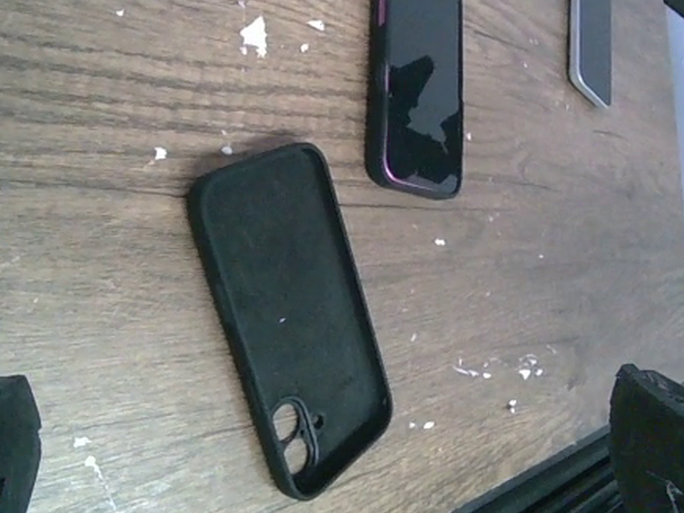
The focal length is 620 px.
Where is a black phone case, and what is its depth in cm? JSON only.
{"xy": [265, 212], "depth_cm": 27.5}
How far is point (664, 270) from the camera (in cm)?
63.2
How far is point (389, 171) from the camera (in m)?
0.325
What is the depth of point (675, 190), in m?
0.680
